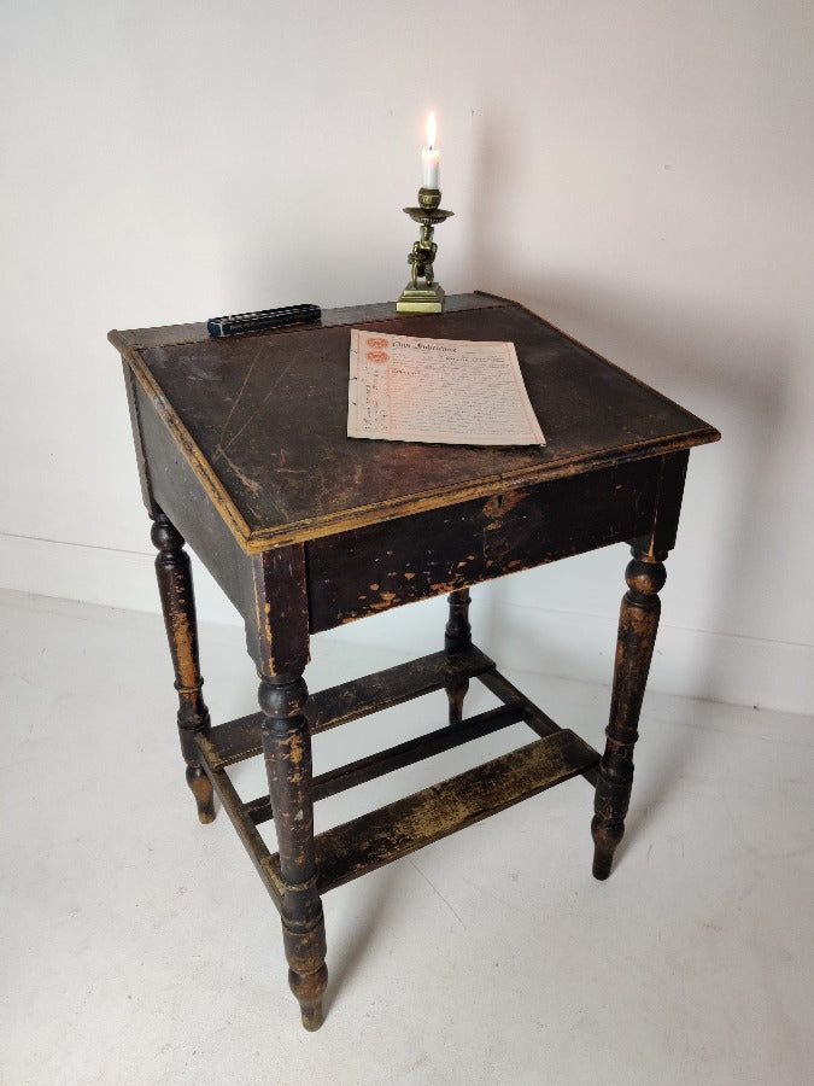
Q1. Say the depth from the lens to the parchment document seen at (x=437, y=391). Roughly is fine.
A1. About 167 centimetres.

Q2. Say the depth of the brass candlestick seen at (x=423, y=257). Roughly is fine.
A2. About 194 centimetres.

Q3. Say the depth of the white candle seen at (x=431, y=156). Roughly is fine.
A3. About 184 centimetres.

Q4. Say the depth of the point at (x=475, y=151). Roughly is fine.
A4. About 214 centimetres.

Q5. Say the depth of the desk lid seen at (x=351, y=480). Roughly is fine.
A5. About 149 centimetres.

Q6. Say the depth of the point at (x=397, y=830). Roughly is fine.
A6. About 183 centimetres.

